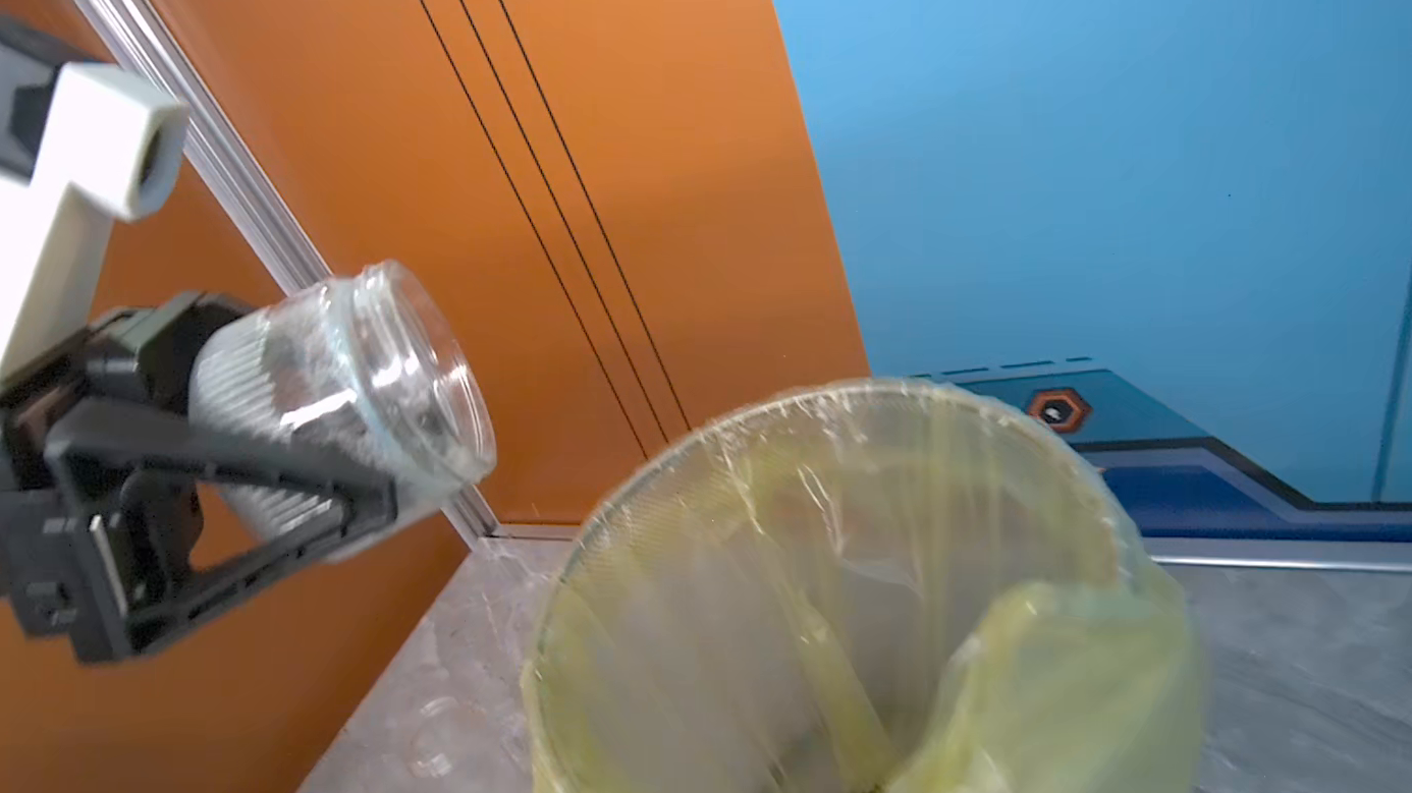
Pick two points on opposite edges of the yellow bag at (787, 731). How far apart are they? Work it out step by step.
Physical size ≈ 23.2 cm
Opposite edges: (531, 727), (1199, 739)
Size in pixels = sqrt((1199 - 531)^2 + (739 - 727)^2) = 668 px
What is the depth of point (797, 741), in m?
0.457
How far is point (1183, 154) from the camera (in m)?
0.412
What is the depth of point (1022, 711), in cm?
17.1
